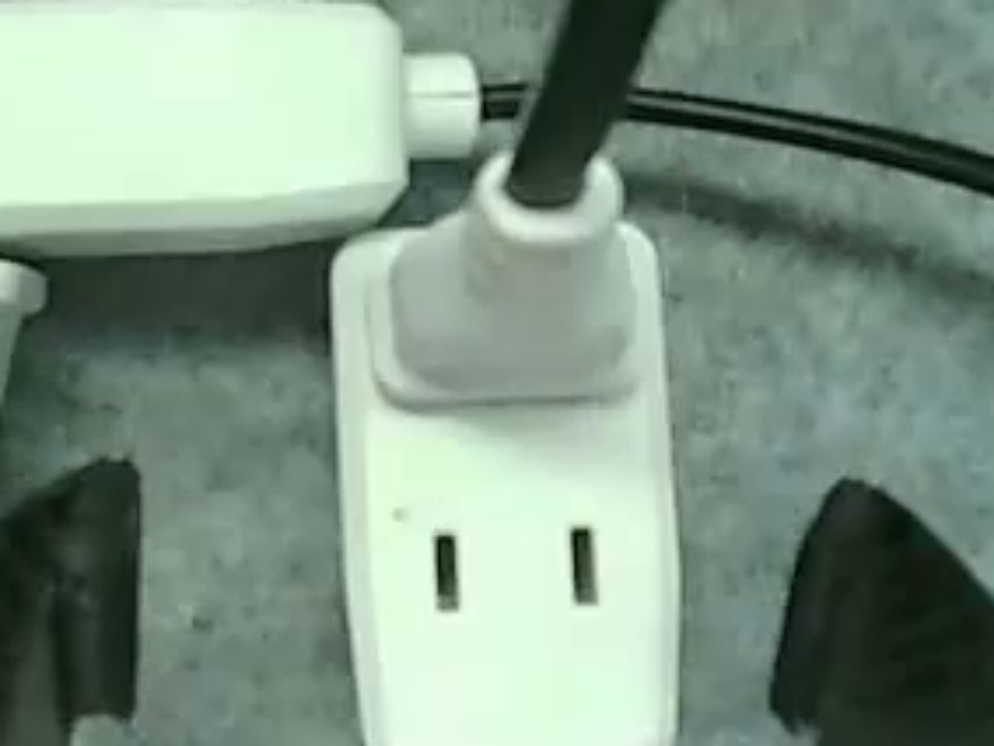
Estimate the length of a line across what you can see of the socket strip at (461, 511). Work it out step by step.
Physical size ~ 2.9 cm
Opposite edges: (340, 519), (672, 499)
Size in the image = sqrt((672 - 340)**2 + (519 - 499)**2) = 333 px
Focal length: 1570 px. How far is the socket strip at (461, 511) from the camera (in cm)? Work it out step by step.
Depth = focal length * physical size / size in the image = 1570 * 2.9 / 333 = 13.7 cm
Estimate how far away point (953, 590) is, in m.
0.114
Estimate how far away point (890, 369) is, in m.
0.154
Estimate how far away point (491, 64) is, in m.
0.159
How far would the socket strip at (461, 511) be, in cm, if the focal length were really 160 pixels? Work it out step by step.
Depth = focal length * physical size / size in the image = 160 * 2.9 / 333 = 1.4 cm
